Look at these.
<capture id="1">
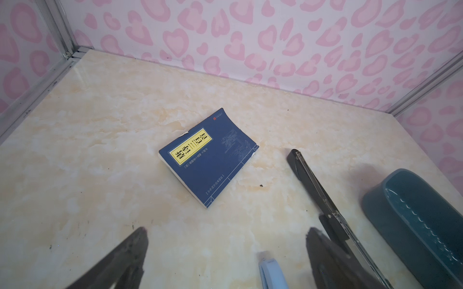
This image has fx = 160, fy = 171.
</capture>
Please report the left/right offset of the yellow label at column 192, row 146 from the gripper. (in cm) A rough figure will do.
Estimate: 6 cm to the left.
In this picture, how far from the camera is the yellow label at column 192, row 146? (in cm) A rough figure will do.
33 cm from the camera.
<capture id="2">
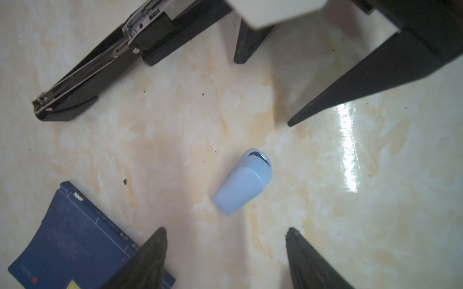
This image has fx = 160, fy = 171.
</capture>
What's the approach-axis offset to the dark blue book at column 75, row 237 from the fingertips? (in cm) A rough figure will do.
7 cm from the fingertips.
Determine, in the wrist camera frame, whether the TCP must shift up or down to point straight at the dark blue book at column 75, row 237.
Down from the camera's view.
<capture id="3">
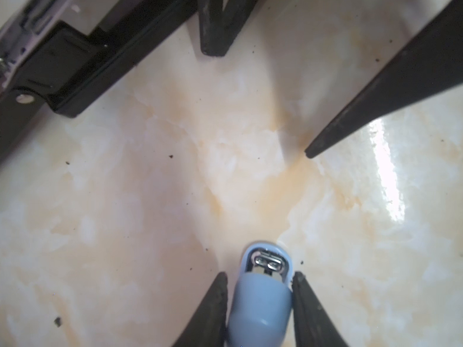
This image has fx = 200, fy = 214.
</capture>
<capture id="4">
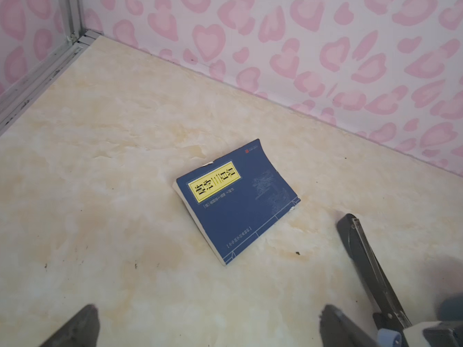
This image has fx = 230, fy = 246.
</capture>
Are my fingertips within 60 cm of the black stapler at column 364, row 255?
yep
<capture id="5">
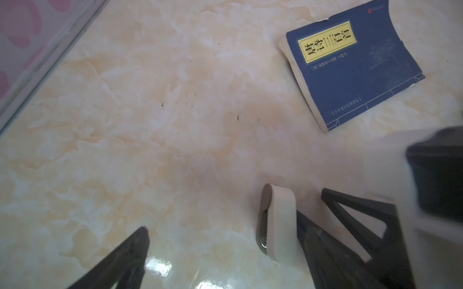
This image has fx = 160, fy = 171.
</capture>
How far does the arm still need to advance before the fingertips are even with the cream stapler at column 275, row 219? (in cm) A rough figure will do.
It's 4 cm.
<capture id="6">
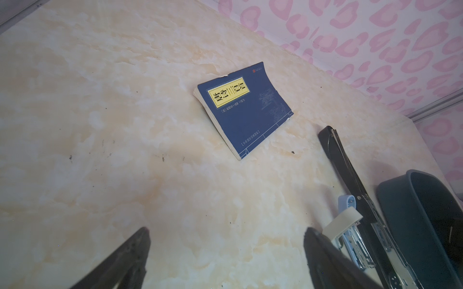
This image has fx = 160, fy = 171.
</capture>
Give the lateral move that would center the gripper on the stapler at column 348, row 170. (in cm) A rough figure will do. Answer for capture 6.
That's 25 cm to the right.
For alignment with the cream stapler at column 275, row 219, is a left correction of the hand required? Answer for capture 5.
nope
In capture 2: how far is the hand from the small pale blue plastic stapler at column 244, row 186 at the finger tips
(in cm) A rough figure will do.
About 4 cm straight-line.
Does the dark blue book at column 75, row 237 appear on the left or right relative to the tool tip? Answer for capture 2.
That's left.
